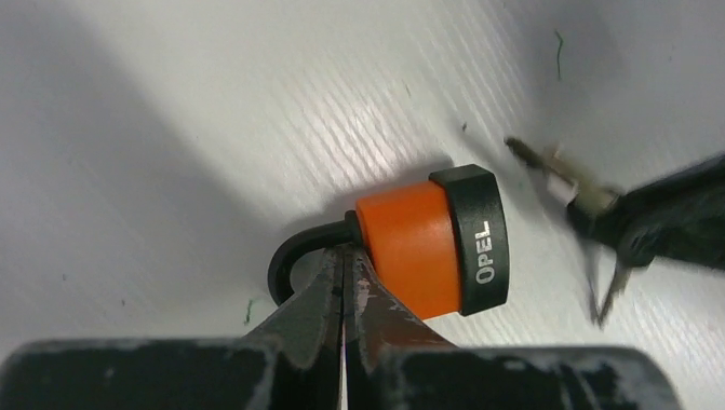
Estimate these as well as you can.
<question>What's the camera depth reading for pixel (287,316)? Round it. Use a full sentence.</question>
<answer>In camera coordinates, pixel (287,316) has a depth of 9 centimetres.</answer>
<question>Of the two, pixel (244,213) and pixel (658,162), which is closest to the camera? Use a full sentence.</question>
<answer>Of the two, pixel (244,213) and pixel (658,162), the one nearest the camera is pixel (244,213).</answer>
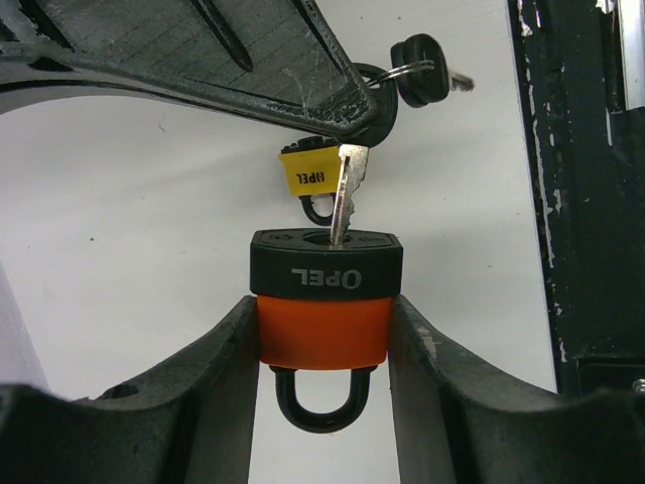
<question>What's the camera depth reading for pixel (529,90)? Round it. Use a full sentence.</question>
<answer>In camera coordinates, pixel (529,90) has a depth of 26 centimetres.</answer>
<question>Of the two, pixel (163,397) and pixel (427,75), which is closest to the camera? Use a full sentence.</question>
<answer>Of the two, pixel (163,397) and pixel (427,75), the one nearest the camera is pixel (163,397).</answer>
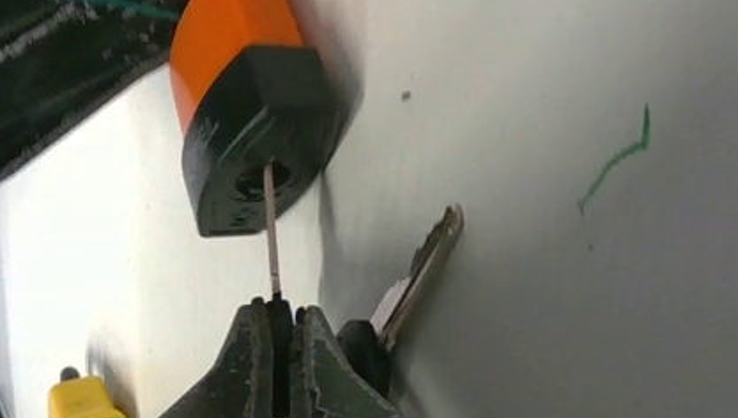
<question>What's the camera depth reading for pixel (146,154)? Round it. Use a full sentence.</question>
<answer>In camera coordinates, pixel (146,154) has a depth of 25 centimetres.</answer>
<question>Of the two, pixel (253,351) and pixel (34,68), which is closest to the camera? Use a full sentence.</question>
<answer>Of the two, pixel (253,351) and pixel (34,68), the one nearest the camera is pixel (253,351).</answer>
